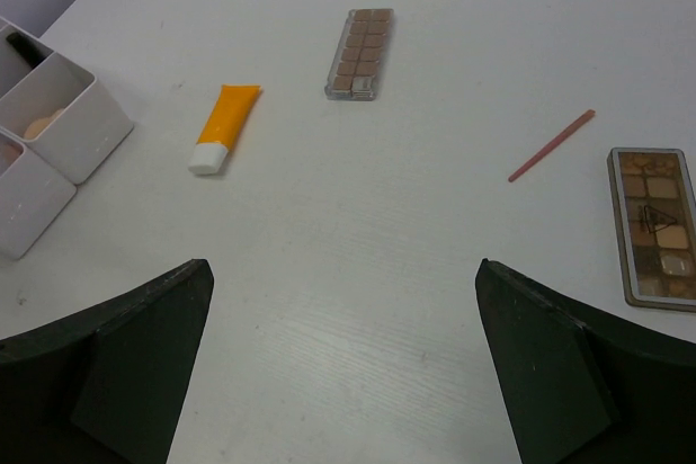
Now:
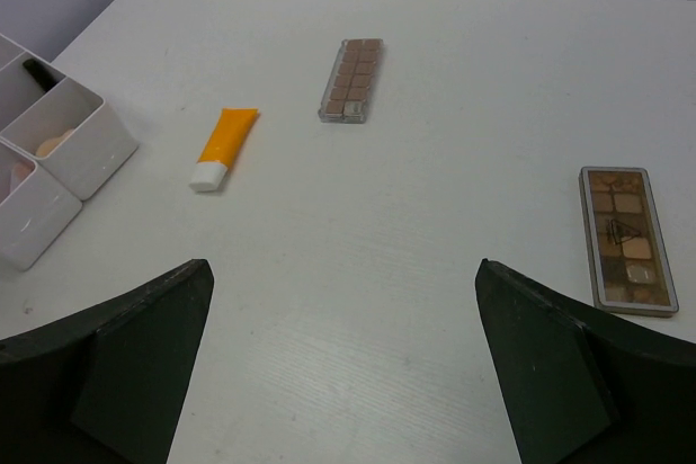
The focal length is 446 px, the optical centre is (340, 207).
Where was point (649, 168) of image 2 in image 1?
[685, 149]
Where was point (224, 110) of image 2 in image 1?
[224, 87]
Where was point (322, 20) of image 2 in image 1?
out of view
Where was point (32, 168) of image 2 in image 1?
[20, 151]
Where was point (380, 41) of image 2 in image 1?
[390, 11]
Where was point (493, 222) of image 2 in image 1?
[515, 208]
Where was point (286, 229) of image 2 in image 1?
[292, 215]
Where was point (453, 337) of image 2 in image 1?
[472, 332]
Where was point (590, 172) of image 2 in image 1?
[621, 154]
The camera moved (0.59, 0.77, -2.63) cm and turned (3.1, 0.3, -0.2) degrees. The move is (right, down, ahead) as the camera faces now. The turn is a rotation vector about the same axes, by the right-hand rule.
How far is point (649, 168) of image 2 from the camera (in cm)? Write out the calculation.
In image 1: (685, 149)
Lens distortion: small
Without the rotation = (685, 149) rotated by (-3.1, -0.3, 0.2) degrees = (680, 175)
Parallax in x = 680 − 649 = 31 px
Pixels from centre = 680 − 340 = 340 px
Depth = (focal length × move right − pixels from centre × move ahead) / parallax = (446 × 0.59 − 340 × (-2.63)) / 31 = (263.14 − (-894.2)) / 31 = 1157.34 / 31 = 37.3 cm
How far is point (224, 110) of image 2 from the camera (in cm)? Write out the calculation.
In image 1: (224, 87)
Lens distortion: small
Without the rotation = (224, 87) rotated by (-3.1, -0.3, 0.2) degrees = (223, 112)
Parallax in y = 112 − 110 = 2 px, too small to triangulate
Depth ≈ 51.2 cm
